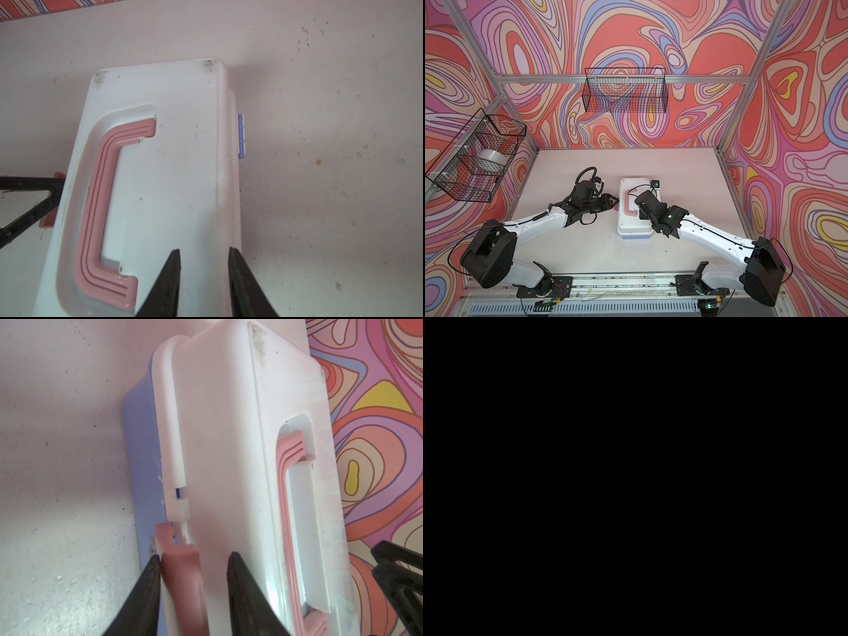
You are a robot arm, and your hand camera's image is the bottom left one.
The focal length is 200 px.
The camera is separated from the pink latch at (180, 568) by 0.09 m.
